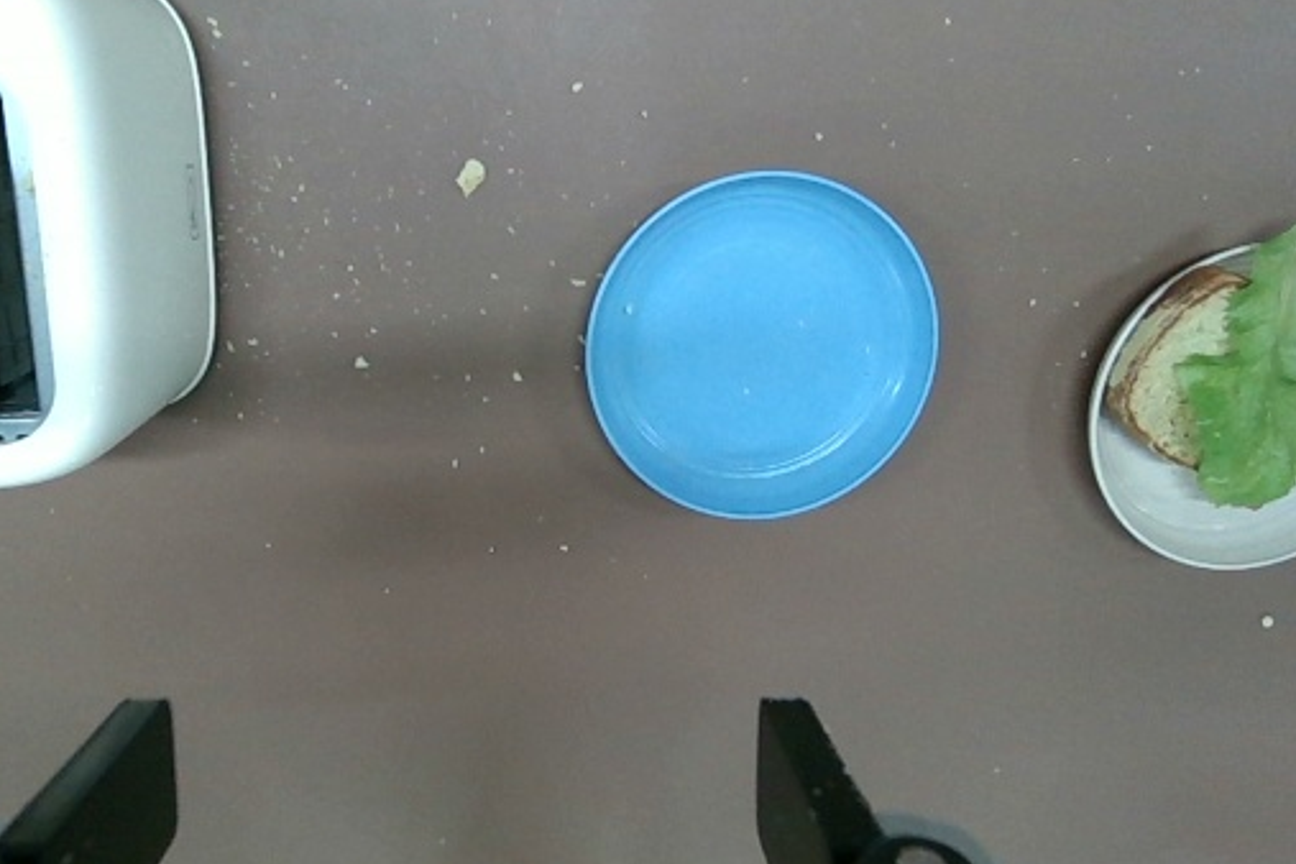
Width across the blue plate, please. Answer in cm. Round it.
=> 20 centimeters
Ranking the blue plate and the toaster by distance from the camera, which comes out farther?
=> the blue plate
